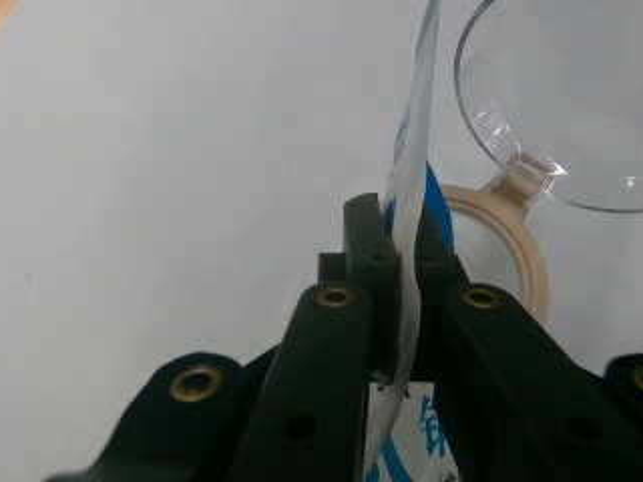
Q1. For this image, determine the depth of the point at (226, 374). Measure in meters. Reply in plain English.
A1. The range from the camera to the point at (226, 374) is 0.064 m.

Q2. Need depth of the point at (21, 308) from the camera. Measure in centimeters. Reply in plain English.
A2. In camera coordinates, the point at (21, 308) has a depth of 28.1 cm.

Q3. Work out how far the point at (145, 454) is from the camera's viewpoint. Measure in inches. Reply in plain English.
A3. The camera is separated from the point at (145, 454) by 2.0 in.

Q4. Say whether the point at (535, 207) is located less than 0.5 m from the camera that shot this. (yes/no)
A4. yes

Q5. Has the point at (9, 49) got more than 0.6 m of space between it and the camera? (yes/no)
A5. no

